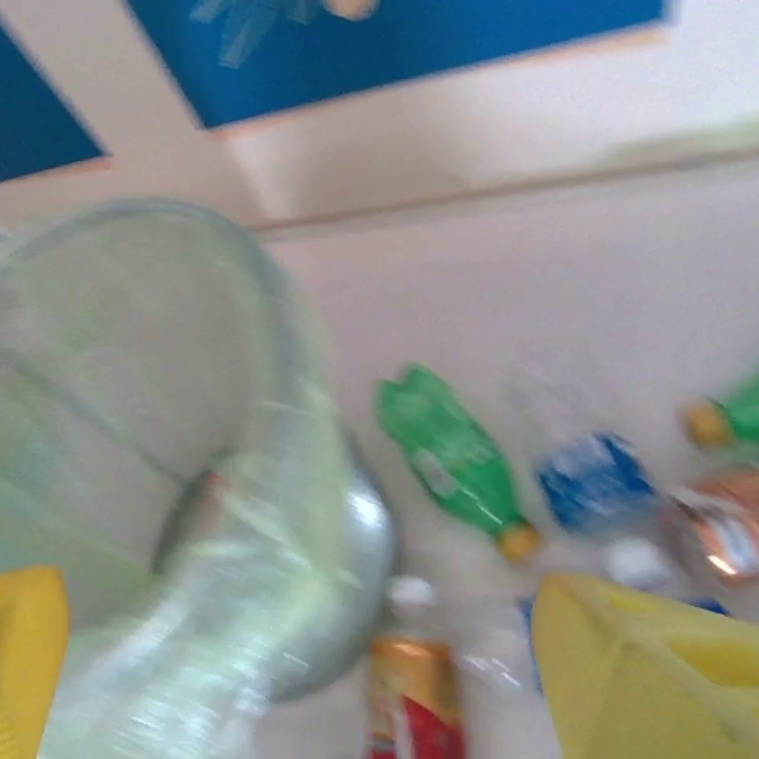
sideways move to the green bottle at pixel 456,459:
4.3 inches right
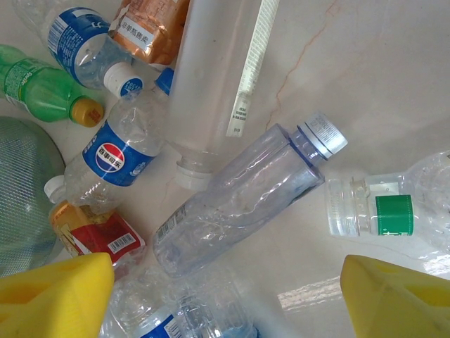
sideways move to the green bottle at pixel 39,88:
7.7 inches left
